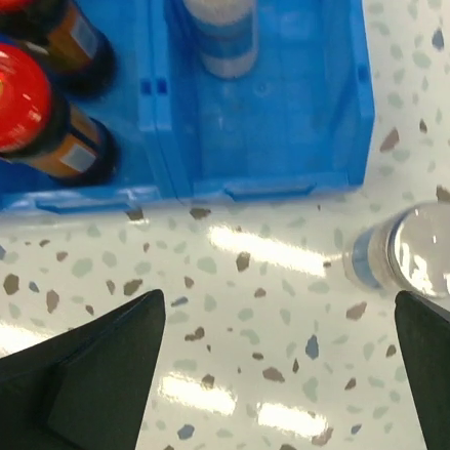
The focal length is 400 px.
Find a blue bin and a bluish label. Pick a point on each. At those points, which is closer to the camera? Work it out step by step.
Blue bin: pixel (285, 130), depth ≈ 38.5 cm
Bluish label: pixel (360, 251), depth ≈ 31.3 cm
Comparison: 31.3 < 38.5
Closer: bluish label
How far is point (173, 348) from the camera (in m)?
0.370
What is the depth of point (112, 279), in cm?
37.2
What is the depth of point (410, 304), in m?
0.131
